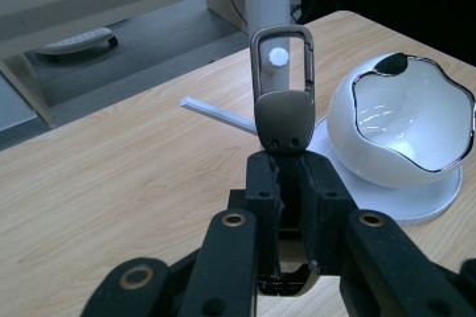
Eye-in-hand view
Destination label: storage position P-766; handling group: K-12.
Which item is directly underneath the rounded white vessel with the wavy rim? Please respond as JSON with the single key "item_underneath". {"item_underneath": "white saucer"}
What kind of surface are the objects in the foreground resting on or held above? The surface is a light-coloured tabletop with a wood-grain finish.
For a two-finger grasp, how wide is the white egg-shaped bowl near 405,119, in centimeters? 12
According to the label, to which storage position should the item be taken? The item should be taken to storage position P-766.
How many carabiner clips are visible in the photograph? There is one carabiner clip visible.
